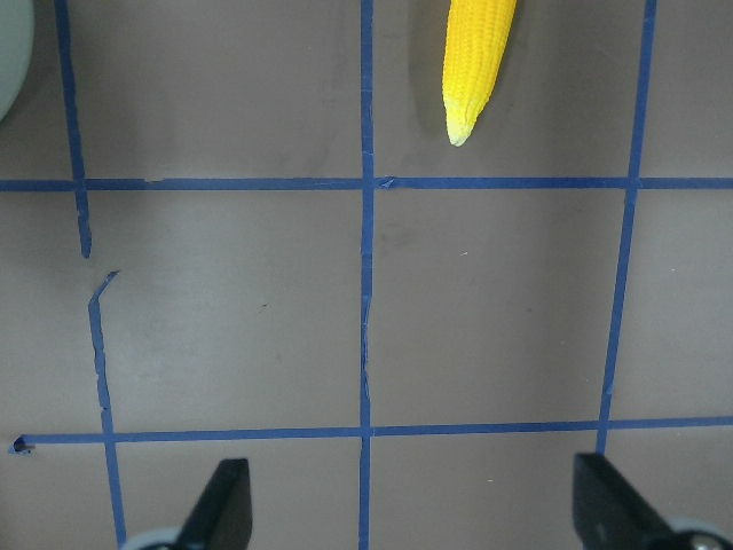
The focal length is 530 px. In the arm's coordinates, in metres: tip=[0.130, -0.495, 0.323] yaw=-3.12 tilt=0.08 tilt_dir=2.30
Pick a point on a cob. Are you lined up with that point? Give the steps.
Cob: at (479, 23)
Going straight down, the gripper lands at: (363, 276)
Gap right in the image ≈ 0.088 m
Gap up in the image ≈ 0.202 m
Image right, in the arm's axes = (cos(yaw), sin(yaw)) = (cos(-3.12), sin(-3.12)) = (-1.000, -0.022)
Image up, in the arm's axes = (-sin(yaw), cos(yaw)) = (0.022, -1.000)
Move = gap right · image right + gap up · image up = 0.088 · (-1.000, -0.022) + 0.202 · (0.022, -1.000) = (-0.084, -0.204) m
Target = tip + move = (0.130, -0.495) + (-0.084, -0.204) = (0.046, -0.699) m
Distance to move = √((-0.084)² + (-0.204)²) = 0.221 m
Lined up (within 0.02 m)? 0.221 ≥ 0.02, so no
